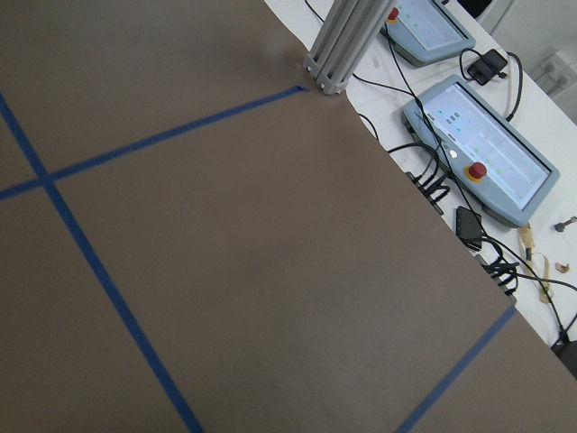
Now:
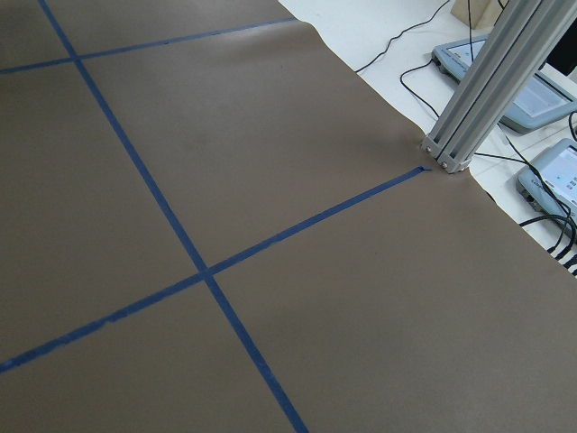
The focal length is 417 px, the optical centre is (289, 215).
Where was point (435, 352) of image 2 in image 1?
[283, 262]
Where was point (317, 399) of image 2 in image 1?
[156, 303]
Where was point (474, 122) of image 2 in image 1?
[348, 41]
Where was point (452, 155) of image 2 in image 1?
[329, 75]
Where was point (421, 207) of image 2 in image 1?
[293, 126]
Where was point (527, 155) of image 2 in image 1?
[417, 88]
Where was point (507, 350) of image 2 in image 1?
[351, 262]
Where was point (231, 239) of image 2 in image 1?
[78, 145]
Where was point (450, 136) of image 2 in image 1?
[327, 55]
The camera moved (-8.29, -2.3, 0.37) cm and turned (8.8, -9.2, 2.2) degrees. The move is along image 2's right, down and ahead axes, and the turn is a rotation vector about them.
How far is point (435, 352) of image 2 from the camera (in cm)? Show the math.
Match in image 1: (283, 262)
Lens distortion: small
Corrected for the turn = (283, 262) rotated by (-8.8, 9.2, -2.2) degrees = (355, 328)
Shift in x = 355 - 435 = -80 px
Pixels from centre = 355 - 289 = 66 px
Depth = (focal length * move right - pixels from centre * move ahead) / shift = (417 * (-8.29) - 66 * 0.37) / (-80) = (-3456.93 - 24.42) / (-80) = -3481.35 / (-80) = 43.5 cm
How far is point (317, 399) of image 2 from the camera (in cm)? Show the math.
Match in image 1: (156, 303)
Lens distortion: small
Corrected for the turn = (156, 303) rotated by (-8.8, 9.2, -2.2) degrees = (227, 372)
Shift in x = 227 - 317 = -90 px
Pixels from centre = 227 - 289 = -62 px
Depth = (focal length * move right - pixels from centre * move ahead) / shift = (417 * (-8.29) - (-62) * 0.37) / (-90) = (-3456.93 - (-22.94)) / (-90) = -3433.99 / (-90) = 38.2 cm
